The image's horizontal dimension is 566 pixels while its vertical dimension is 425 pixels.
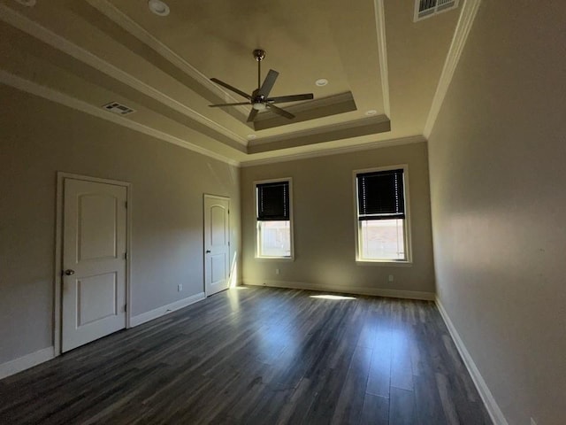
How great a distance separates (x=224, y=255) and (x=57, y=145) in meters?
3.56

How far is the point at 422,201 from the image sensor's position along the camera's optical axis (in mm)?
4855

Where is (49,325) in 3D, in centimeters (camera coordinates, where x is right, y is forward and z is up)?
(-265, 291, -128)

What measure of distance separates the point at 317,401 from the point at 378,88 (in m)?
3.64

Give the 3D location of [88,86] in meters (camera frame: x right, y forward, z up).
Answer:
(-2.16, 2.86, 1.40)

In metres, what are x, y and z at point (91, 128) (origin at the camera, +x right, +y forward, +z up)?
(-2.55, 3.42, 1.11)

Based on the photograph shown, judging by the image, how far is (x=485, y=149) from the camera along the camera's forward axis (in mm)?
1849

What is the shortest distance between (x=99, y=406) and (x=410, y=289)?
480 cm

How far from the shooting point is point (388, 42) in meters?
2.38

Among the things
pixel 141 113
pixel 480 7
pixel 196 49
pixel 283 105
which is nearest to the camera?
pixel 480 7

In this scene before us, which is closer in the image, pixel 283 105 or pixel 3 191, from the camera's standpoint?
pixel 3 191

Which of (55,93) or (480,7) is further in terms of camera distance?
(55,93)

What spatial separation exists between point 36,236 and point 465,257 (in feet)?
14.9

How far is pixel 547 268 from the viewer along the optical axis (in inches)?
46.6

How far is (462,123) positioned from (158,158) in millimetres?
4271

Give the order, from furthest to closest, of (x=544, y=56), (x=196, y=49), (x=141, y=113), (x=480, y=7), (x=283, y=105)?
(x=283, y=105) → (x=141, y=113) → (x=196, y=49) → (x=480, y=7) → (x=544, y=56)

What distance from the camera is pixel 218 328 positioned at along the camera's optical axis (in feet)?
11.9

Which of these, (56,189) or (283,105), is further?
(283,105)

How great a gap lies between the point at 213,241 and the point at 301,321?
2.65 m

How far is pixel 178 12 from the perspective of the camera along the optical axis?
244cm

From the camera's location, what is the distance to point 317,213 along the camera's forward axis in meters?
5.69

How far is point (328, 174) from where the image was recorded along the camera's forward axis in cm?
562

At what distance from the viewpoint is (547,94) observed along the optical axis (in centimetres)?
111
